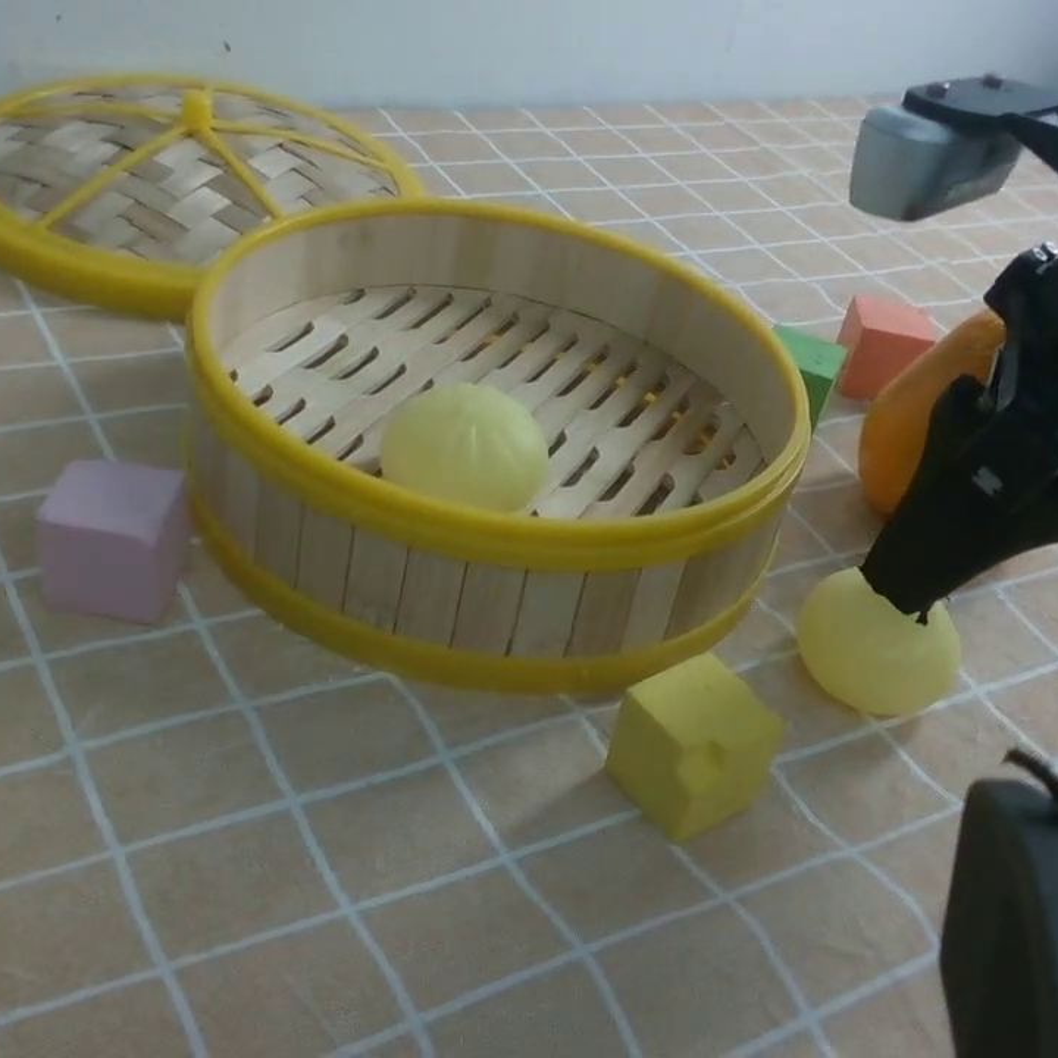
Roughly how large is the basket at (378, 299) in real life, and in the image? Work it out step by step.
True size ~ 19.3 cm
Opposite edges: (195, 374), (779, 521)
Size in the image = sqrt((779 - 195)**2 + (521 - 374)**2) = 602 px
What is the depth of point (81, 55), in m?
0.69
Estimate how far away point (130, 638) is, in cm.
40.8
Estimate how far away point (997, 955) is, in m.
0.10
